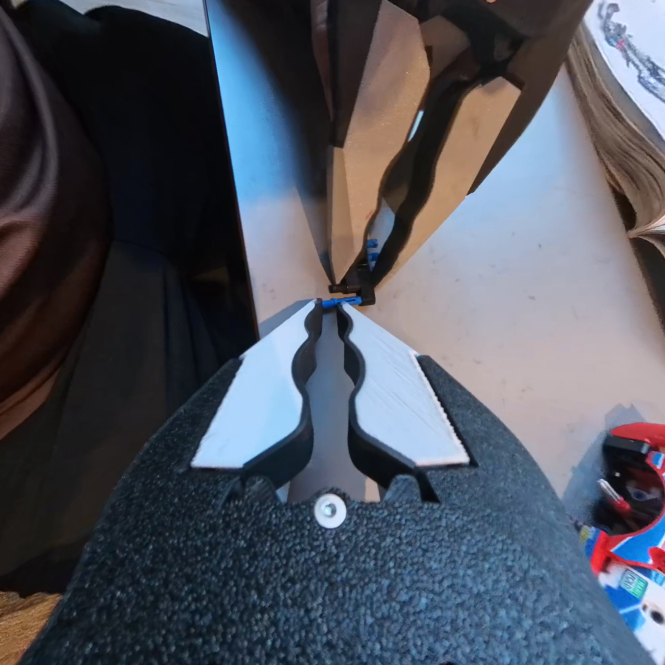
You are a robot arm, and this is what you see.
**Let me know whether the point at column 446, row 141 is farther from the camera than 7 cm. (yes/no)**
Yes.

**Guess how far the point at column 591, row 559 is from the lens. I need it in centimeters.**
15.5 cm.

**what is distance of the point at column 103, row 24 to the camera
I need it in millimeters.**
232 mm.

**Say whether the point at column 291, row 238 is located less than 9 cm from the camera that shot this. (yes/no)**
No.

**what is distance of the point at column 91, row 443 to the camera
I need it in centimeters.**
18.9 cm.

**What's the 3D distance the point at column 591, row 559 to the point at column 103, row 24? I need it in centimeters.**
51.4 cm.

